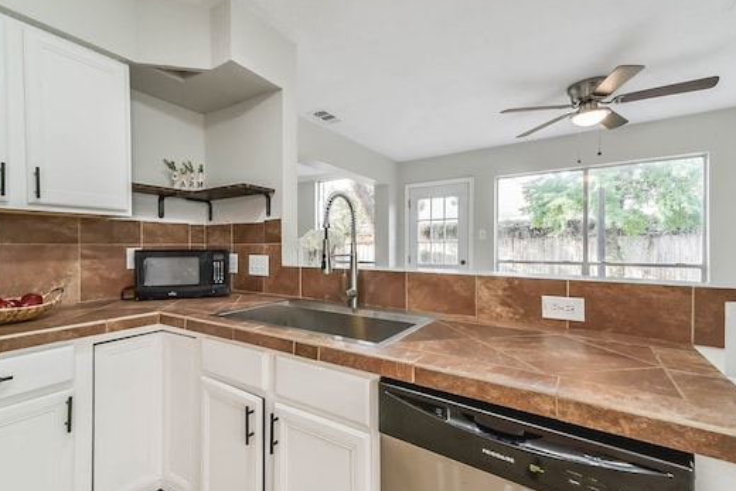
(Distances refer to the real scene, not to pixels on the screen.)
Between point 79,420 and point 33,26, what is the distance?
5.25 ft

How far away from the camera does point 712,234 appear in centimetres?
328

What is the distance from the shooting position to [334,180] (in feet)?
17.4

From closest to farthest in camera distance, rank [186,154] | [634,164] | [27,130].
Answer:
[27,130] < [186,154] < [634,164]

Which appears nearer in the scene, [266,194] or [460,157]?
[266,194]

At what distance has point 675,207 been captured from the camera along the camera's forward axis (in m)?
3.54

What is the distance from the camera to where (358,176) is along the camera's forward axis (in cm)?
413

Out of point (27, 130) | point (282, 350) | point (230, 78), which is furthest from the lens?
point (230, 78)

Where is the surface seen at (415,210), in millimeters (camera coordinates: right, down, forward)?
(681, -532, 4905)

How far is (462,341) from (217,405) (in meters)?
0.93

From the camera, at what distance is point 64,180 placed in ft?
4.32

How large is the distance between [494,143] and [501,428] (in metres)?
4.01

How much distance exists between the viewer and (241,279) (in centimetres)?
202

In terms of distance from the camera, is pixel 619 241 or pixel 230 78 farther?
pixel 619 241

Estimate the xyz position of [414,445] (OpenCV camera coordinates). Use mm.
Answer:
(110, 501, 826)

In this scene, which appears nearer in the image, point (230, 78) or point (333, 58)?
point (230, 78)

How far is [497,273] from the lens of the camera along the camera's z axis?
4.31ft

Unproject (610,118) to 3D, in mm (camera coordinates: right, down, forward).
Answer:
(1829, -971, 2596)

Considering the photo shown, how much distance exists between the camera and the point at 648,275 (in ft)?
12.2

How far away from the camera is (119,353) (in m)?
1.23

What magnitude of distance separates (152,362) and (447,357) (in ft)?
4.12

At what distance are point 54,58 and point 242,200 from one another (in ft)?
3.44

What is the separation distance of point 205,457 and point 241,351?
0.50 m
